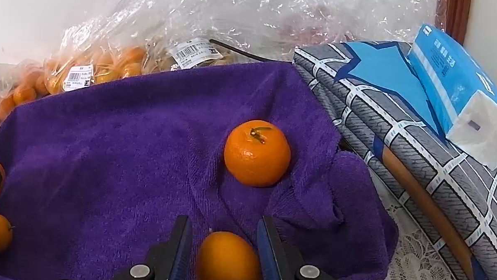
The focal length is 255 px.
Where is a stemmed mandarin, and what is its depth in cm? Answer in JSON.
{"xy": [256, 154], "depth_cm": 14.7}
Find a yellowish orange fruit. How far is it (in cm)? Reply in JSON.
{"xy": [228, 266], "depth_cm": 10.5}
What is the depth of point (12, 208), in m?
0.164
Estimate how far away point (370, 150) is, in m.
0.166
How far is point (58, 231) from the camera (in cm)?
15.0
